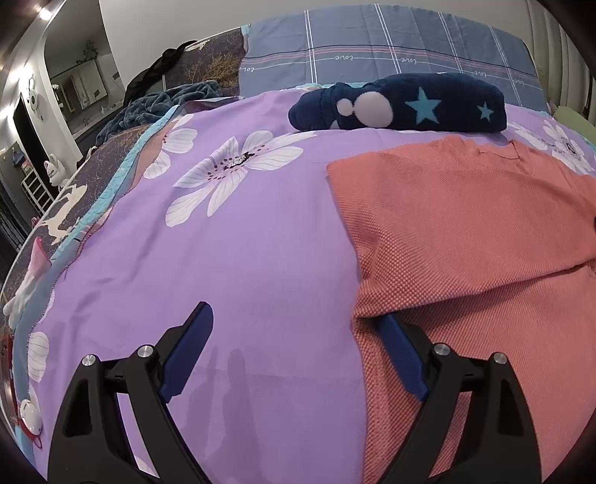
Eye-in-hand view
The estimated depth of the purple flowered bedspread near [231, 238] from the camera is 18.7 cm.
Going straight from the purple flowered bedspread near [231, 238] to the coral-red knit shirt near [465, 231] covers 18.2 cm.
Relative to the camera, the dark blanket near [148, 108] sits at a depth of 65.3 cm.
